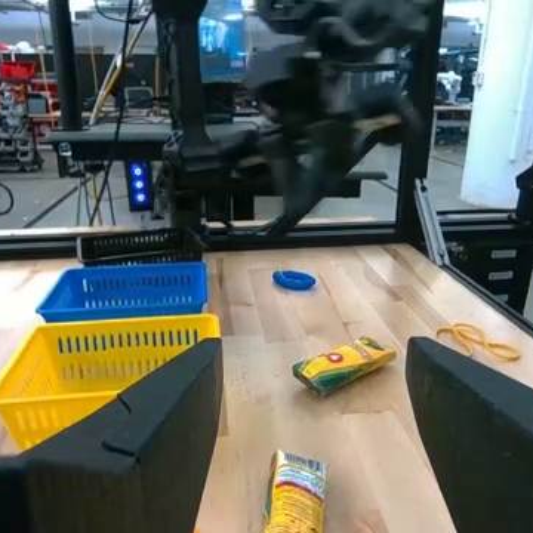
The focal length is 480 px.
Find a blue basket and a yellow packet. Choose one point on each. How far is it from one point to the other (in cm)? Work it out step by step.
Blue basket: at (98, 293), depth ≈ 53.1 cm
Yellow packet: at (298, 473), depth ≈ 28.7 cm
Difference across the image ≈ 23.1 cm
Depth difference = 53.1 − 28.7 = 24.4 cm
Distance = √(difference across the image² + depth difference²) = √(23.1² + 24.4²) = 33.6 cm
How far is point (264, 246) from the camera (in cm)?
77.2
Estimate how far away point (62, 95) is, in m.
1.129
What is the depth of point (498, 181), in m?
3.549
